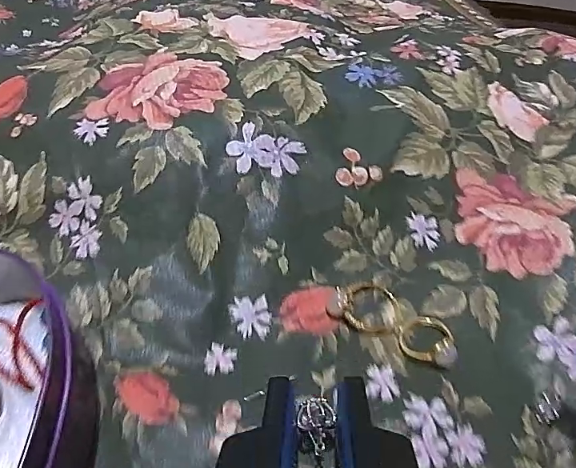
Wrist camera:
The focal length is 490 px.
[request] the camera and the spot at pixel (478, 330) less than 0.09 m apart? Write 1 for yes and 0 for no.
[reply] 0
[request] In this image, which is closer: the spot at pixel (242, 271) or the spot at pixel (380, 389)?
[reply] spot at pixel (380, 389)
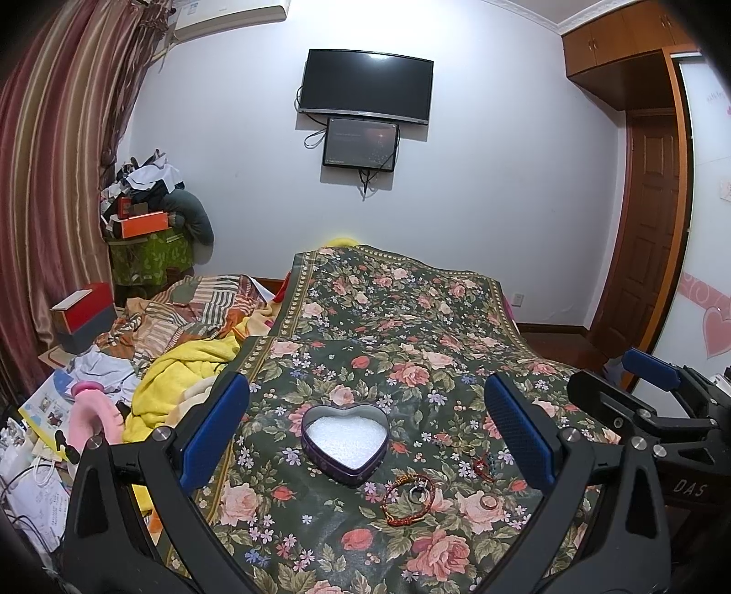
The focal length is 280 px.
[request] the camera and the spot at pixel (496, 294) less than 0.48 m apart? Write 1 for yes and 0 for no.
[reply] 0
